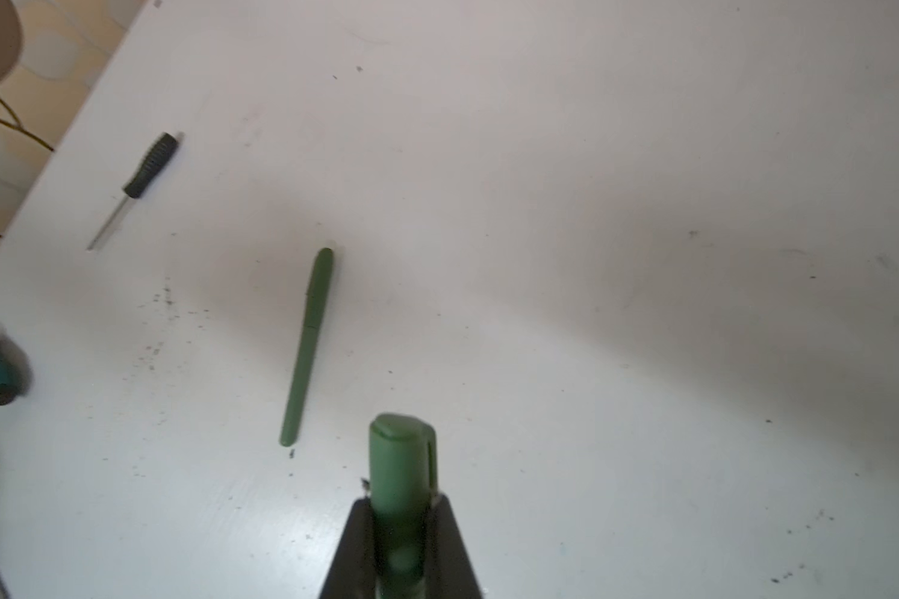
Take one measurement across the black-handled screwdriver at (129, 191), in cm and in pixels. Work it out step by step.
True size ≈ 13.8 cm
Edge pixels: (95, 235), (174, 136)
Size in pixels = √((174 - 95)² + (235 - 136)²) = 127 px
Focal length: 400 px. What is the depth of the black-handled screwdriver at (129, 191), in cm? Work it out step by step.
Distance from the camera = focal length · true size / size in pixels = 400 · 13.8 / 127 = 43.5 cm
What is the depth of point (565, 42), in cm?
29.9
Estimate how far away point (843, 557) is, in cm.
17.8
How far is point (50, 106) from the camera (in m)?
0.563
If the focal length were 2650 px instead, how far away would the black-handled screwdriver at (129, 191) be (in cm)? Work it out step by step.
Distance from the camera = focal length · true size / size in pixels = 2650 · 13.8 / 127 = 288.0 cm
